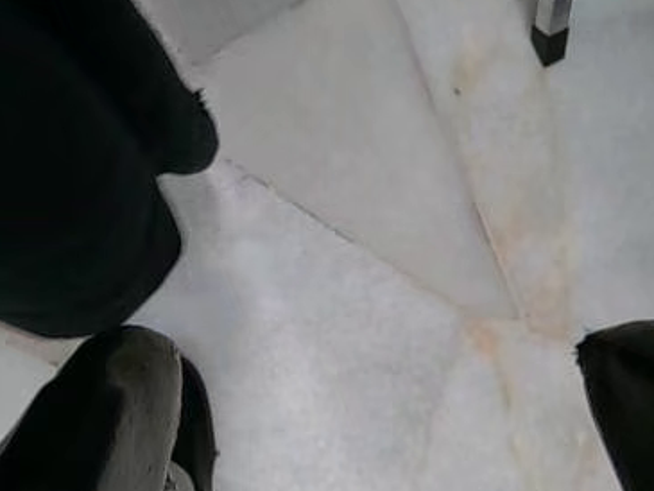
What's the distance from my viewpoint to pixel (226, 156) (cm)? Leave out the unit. 65.1
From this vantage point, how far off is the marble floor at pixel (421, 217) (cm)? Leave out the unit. 63.2
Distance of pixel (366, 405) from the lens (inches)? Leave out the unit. 24.6
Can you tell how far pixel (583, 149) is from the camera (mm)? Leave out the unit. 665
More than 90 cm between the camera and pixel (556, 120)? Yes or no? No
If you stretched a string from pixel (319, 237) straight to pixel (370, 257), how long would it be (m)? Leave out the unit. 0.047
